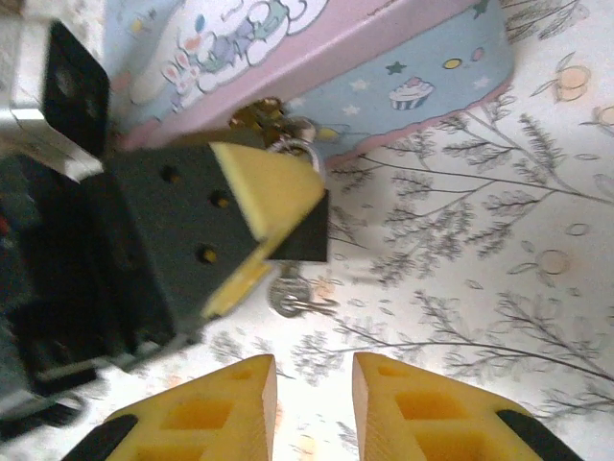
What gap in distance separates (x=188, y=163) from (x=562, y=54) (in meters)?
0.145

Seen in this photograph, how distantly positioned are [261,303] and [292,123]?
10.0 cm

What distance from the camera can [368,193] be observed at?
0.178m

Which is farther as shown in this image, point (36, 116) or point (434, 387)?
point (36, 116)

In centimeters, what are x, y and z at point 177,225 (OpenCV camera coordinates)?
(-3.9, -0.1, 11.0)

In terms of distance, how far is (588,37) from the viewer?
0.454ft

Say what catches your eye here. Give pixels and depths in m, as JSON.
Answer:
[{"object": "padlock", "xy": [307, 241], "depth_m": 0.138}, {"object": "key", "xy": [286, 295], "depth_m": 0.194}]

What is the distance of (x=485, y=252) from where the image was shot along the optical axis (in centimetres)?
14.5

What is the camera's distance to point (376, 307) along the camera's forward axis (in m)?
0.166

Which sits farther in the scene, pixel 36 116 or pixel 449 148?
pixel 449 148

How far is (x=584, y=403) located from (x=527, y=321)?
2.9 cm

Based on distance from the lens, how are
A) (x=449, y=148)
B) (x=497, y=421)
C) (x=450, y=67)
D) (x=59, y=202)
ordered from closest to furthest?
1. (x=497, y=421)
2. (x=59, y=202)
3. (x=450, y=67)
4. (x=449, y=148)

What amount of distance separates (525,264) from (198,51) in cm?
14.8

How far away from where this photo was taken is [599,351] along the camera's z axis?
12.1cm

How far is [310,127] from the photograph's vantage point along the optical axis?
0.151 meters

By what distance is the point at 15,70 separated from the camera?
125mm

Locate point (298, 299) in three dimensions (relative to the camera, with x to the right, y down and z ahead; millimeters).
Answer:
(-6, 35, 189)

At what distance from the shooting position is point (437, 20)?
0.358 feet
